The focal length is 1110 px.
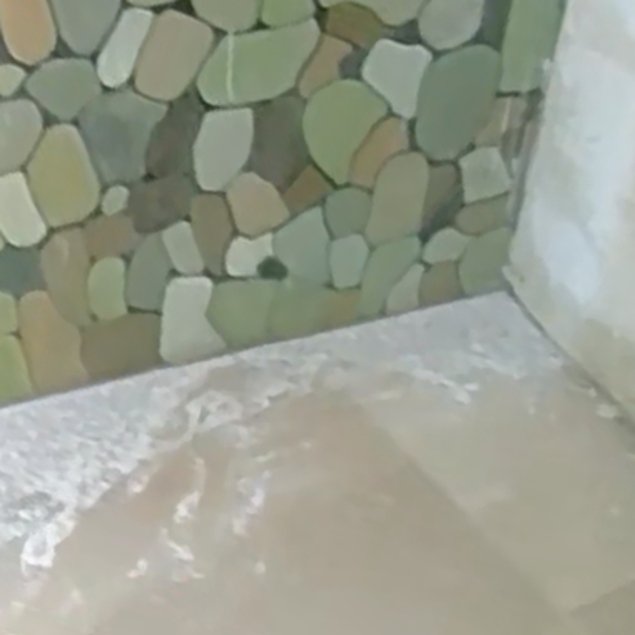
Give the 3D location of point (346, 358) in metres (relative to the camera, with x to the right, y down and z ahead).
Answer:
(0.053, 0.079, 2.079)

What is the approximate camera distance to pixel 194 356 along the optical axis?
2041 mm

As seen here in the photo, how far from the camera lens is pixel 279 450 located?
1.885m

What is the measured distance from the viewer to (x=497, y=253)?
2.258 m

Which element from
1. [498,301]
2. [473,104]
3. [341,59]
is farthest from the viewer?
[498,301]

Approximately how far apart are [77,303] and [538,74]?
2.965ft

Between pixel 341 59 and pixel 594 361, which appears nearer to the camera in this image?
pixel 341 59

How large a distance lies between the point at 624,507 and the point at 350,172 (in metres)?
0.721

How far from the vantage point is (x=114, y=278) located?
1853mm

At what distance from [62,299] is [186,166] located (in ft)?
0.991

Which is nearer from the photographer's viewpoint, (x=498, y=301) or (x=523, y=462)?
(x=523, y=462)

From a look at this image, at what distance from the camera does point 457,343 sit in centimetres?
214.9

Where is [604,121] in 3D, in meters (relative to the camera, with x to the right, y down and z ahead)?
(0.482, -0.325, 1.969)

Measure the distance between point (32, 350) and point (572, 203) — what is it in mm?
985

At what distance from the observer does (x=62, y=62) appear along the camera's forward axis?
1602mm

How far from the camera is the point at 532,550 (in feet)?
5.630

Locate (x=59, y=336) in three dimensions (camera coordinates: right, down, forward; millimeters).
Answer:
(-437, 34, 1871)

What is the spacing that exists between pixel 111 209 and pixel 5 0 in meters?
0.371

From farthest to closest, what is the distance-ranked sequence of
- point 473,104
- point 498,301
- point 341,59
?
point 498,301 → point 473,104 → point 341,59

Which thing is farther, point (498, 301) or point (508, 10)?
point (498, 301)

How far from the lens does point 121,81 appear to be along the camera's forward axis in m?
1.661

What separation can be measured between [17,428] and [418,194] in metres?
0.824

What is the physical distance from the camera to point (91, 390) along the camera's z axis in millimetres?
1942
